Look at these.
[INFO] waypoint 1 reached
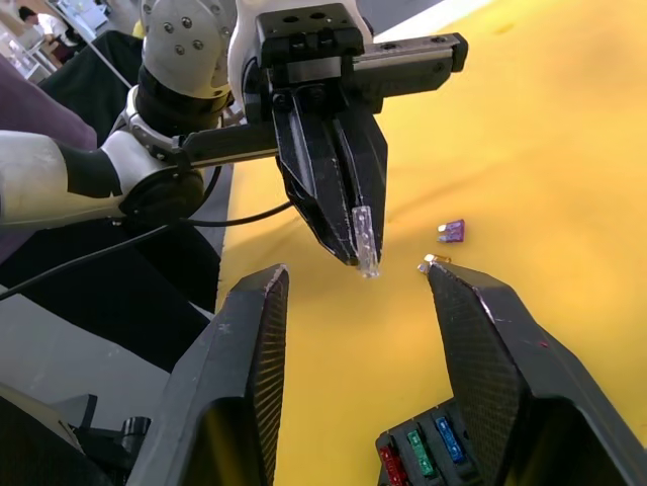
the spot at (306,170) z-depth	5.0 in
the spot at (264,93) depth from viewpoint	6.2 in
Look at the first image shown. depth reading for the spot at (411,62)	6.0 in
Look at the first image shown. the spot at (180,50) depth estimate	8.8 in
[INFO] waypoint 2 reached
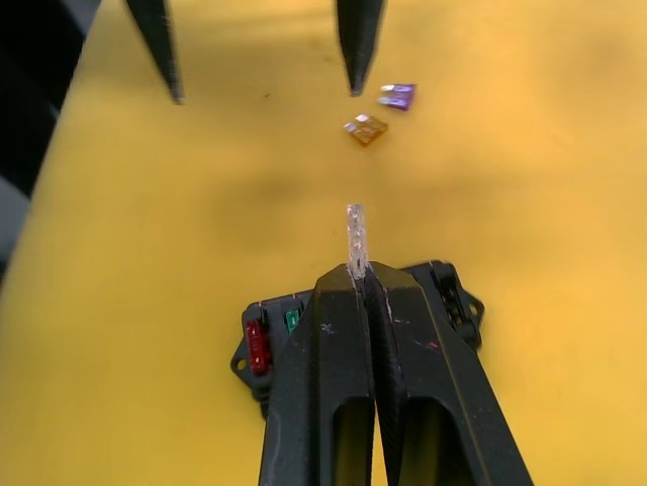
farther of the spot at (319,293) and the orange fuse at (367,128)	the orange fuse at (367,128)
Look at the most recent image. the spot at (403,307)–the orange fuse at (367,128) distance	6.3 in
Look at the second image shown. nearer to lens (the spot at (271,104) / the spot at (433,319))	the spot at (433,319)
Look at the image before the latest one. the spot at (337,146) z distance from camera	5.3 in
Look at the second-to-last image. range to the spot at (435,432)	7.4 in
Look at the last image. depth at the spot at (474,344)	6.1 in
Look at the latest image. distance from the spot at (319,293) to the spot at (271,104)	7.1 in
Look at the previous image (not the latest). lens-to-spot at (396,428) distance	7.7 in
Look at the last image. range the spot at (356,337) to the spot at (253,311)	3.9 in
